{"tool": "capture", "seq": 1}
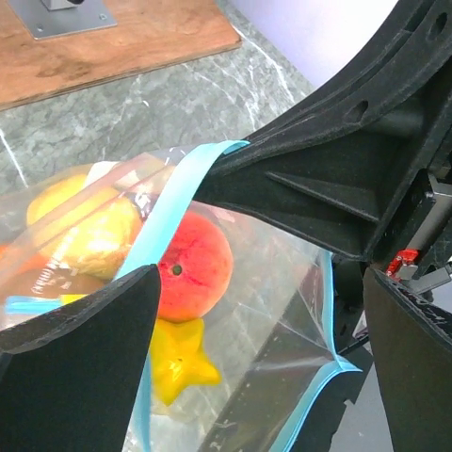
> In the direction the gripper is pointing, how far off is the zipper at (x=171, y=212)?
about 0.020 m
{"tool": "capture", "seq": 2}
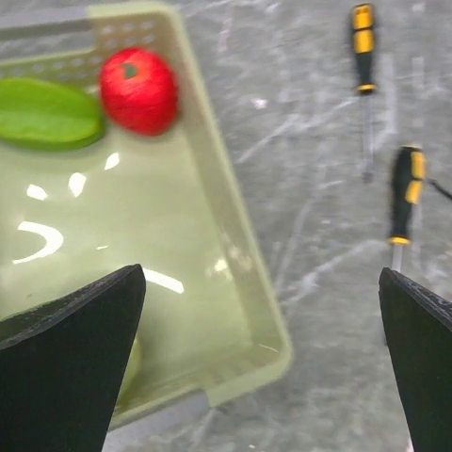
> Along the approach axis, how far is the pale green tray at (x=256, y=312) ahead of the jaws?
about 0.073 m
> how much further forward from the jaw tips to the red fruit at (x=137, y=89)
about 0.197 m
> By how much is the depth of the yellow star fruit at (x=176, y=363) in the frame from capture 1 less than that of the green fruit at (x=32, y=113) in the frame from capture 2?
0.049 m
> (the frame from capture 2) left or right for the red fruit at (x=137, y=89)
left
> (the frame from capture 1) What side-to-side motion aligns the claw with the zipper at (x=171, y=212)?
left by 0.034 m
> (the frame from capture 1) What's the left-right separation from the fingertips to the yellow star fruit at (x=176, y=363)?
left by 0.058 m
